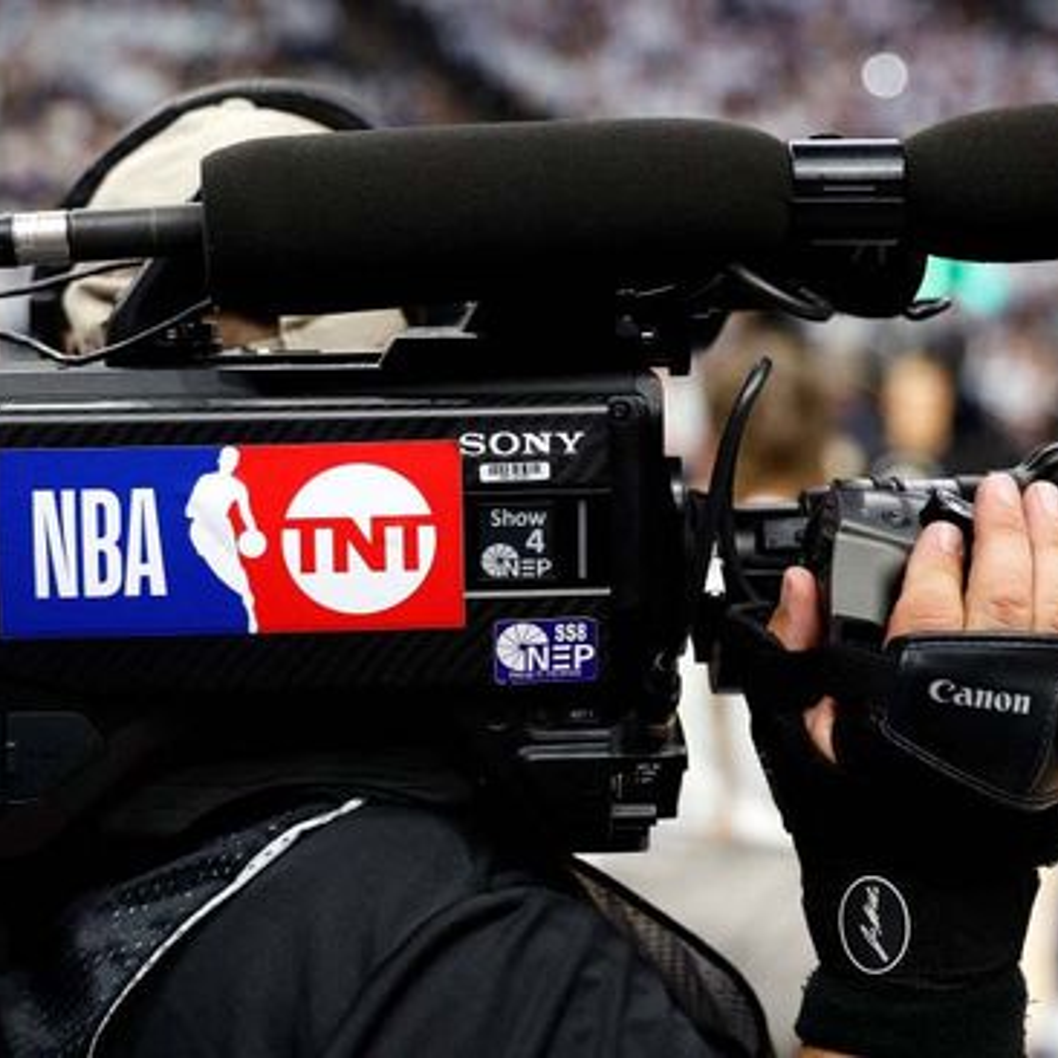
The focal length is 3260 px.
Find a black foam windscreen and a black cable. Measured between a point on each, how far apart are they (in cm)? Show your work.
Black foam windscreen: at (487, 212), depth ≈ 116.9 cm
Black cable: at (91, 354), depth ≈ 123.0 cm
Difference in the image plane ≈ 15.8 cm
Depth difference = 123.0 − 116.9 = 6.1 cm
Total distance = √(difference in the image plane² + depth difference²) = √(15.8² + 6.1²) = 16.9 cm
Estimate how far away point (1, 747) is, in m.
1.197
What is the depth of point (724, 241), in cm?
118.3
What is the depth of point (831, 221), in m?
1.197
